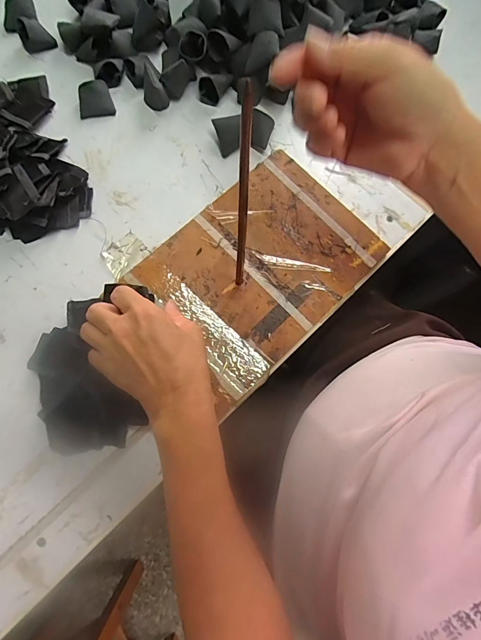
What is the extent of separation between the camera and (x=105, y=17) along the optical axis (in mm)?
412

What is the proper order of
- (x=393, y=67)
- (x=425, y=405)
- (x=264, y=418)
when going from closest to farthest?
(x=393, y=67) → (x=425, y=405) → (x=264, y=418)

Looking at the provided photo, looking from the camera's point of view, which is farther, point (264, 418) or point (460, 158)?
point (264, 418)

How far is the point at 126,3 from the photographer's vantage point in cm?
44.2

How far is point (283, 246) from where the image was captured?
1.268 feet

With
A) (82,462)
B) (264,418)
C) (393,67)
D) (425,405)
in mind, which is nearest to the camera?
(393,67)

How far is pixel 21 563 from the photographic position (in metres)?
0.312

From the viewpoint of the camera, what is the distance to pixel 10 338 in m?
0.357

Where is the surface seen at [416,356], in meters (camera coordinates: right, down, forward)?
(0.171, 0.035, 0.338)

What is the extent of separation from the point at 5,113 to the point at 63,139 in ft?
0.226

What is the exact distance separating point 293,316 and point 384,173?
0.535ft

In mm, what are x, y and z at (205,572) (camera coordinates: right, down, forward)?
(-23, 165, 226)

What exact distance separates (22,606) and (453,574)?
35.4 centimetres

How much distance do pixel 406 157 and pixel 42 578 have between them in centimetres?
45.4

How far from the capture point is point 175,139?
42.5cm

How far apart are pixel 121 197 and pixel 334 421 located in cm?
33.7

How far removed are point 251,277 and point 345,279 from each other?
0.340ft

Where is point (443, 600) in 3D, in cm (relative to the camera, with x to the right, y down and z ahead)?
(8.4, 11.7, 14.5)

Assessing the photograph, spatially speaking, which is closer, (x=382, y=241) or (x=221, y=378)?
(x=221, y=378)

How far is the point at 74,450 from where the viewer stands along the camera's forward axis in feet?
1.087

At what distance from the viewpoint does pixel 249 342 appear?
35.8cm

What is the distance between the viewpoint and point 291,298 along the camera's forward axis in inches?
14.69
